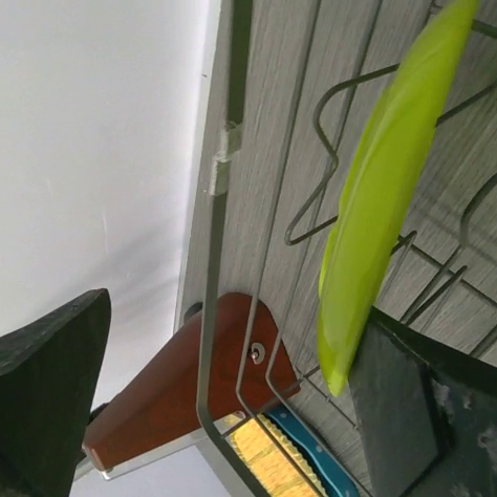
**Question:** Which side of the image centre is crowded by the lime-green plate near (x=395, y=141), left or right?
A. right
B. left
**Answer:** A.

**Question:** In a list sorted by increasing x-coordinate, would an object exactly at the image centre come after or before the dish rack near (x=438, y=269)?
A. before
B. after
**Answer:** A.

